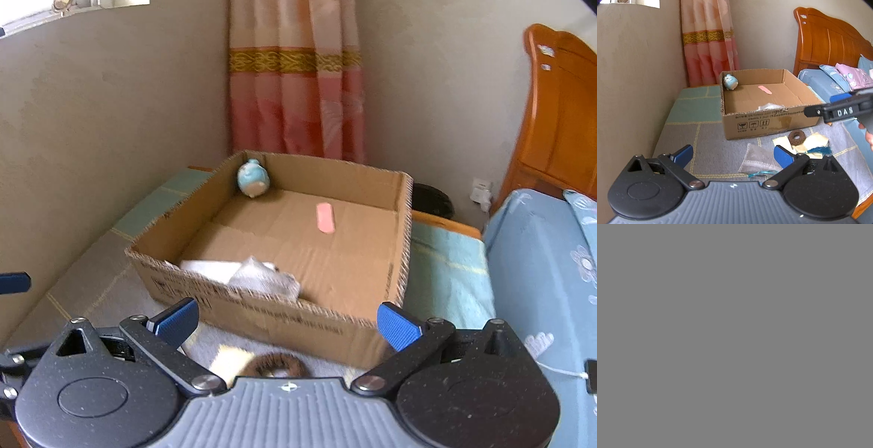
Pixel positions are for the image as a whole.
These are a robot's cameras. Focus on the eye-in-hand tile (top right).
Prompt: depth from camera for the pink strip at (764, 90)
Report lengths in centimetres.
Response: Roughly 44.0 centimetres

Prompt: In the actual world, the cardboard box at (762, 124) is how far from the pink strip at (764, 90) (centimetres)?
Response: Roughly 20.5 centimetres

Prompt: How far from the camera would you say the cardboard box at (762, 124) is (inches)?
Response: Roughly 10.8 inches

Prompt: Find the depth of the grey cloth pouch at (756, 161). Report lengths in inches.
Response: Roughly 9.2 inches

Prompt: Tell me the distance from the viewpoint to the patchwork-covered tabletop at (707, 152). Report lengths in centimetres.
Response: Roughly 27.3 centimetres

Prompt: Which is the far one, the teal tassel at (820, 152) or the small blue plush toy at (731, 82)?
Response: The small blue plush toy

